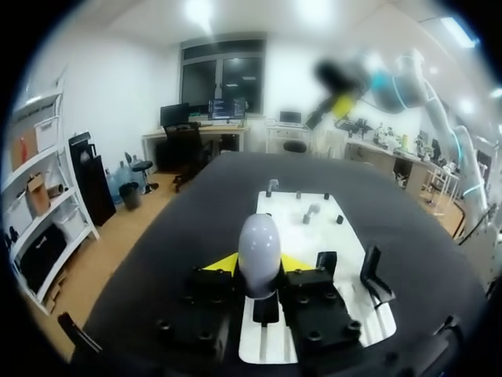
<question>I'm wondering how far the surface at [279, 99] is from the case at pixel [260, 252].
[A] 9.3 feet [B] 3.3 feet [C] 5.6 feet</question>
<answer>A</answer>
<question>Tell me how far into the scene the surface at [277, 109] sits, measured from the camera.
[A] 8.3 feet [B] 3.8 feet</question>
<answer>A</answer>
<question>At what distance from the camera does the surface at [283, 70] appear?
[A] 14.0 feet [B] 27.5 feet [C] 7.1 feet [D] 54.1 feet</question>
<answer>C</answer>
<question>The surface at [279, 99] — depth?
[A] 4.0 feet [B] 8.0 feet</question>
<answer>B</answer>
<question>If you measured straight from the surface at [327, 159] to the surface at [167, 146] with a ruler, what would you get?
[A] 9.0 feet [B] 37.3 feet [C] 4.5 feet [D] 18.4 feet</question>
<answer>A</answer>
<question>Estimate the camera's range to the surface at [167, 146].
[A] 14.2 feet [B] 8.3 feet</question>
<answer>B</answer>
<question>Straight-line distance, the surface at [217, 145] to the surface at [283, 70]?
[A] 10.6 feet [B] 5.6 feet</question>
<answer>B</answer>
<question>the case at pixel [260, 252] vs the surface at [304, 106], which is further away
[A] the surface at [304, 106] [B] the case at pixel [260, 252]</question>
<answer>A</answer>
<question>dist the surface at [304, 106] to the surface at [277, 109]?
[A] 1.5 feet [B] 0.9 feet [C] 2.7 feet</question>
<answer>A</answer>
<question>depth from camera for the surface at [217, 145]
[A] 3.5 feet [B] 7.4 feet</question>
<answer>B</answer>
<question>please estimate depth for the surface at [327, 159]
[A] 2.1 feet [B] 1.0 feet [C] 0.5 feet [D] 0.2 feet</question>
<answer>A</answer>
